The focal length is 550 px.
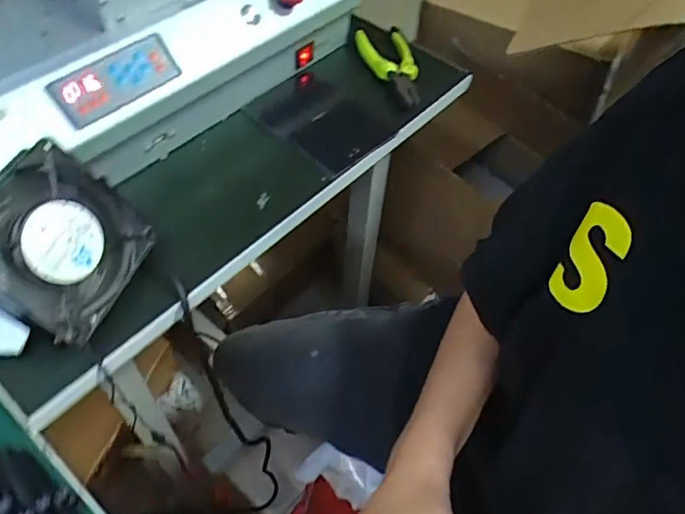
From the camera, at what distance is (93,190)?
46.2 cm

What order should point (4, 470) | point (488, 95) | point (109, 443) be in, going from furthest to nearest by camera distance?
point (109, 443) → point (488, 95) → point (4, 470)

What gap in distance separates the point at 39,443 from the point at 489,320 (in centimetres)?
34.5

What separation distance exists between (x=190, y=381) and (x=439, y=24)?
3.067 ft

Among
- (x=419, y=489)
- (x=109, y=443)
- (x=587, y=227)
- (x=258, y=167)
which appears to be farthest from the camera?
(x=109, y=443)

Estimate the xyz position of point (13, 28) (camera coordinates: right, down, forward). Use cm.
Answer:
(-30.0, -20.8, 50.3)

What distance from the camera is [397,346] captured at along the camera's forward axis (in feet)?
1.94

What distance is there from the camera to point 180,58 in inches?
24.70

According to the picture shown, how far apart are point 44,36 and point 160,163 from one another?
5.88 inches

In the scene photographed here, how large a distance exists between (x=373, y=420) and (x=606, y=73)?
31.27 inches

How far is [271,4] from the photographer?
55.0cm

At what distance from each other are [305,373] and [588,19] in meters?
0.49

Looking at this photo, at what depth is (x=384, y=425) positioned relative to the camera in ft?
1.92

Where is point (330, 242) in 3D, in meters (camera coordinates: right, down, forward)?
(-0.026, -0.031, 1.162)

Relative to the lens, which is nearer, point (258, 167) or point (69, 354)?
point (69, 354)

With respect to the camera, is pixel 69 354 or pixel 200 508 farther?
pixel 200 508

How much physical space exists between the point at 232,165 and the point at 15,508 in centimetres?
36.7

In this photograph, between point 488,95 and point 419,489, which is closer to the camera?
point 419,489

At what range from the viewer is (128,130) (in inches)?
19.77

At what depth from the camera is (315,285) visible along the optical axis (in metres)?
1.25

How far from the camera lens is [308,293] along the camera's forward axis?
1.26 m

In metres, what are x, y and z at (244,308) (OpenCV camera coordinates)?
(-0.209, 0.109, 1.179)

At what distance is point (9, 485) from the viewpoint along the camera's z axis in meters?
0.34
